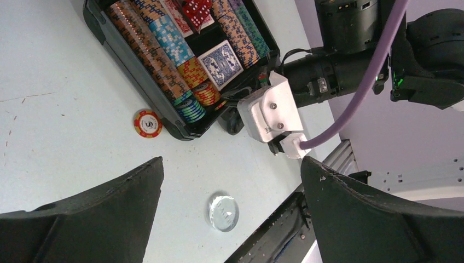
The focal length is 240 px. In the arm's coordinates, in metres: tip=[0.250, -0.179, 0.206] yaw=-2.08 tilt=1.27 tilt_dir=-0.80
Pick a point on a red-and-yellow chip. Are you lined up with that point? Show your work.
Red-and-yellow chip: at (147, 123)
Going straight down, the gripper lands at: (123, 180)
Offset right in the picture ≈ 0.021 m
Offset up in the picture ≈ 0.080 m
Picture right, in the arm's axes = (cos(yaw), sin(yaw)) = (cos(-2.08), sin(-2.08)) = (-0.487, -0.873)
Picture up, in the arm's axes = (-sin(yaw), cos(yaw)) = (0.873, -0.487)
Move = offset right * picture right + offset up * picture up = 0.021 * (-0.487, -0.873) + 0.080 * (0.873, -0.487) = (0.060, -0.057) m
Target = tip + move = (0.250, -0.179) + (0.060, -0.057) = (0.310, -0.236) m
Length of the move = sqrt(0.060^2 + (-0.057)^2) = 0.083 m
Lined up (within 0.02 m)? 0.083 >= 0.02, so no
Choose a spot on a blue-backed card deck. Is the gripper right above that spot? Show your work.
Blue-backed card deck: at (219, 61)
Going straight down, the gripper lands at: (123, 180)
Offset right in the picture ≈ 0.127 m
Offset up in the picture ≈ 0.212 m
Picture right, in the arm's axes = (cos(yaw), sin(yaw)) = (cos(-2.08), sin(-2.08)) = (-0.487, -0.873)
Picture up, in the arm's axes = (-sin(yaw), cos(yaw)) = (0.873, -0.487)
Move = offset right * picture right + offset up * picture up = 0.127 * (-0.487, -0.873) + 0.212 * (0.873, -0.487) = (0.123, -0.214) m
Target = tip + move = (0.250, -0.179) + (0.123, -0.214) = (0.373, -0.393) m
Length of the move = sqrt(0.123^2 + (-0.214)^2) = 0.247 m
Lined up (within 0.02 m)? 0.247 >= 0.02, so no
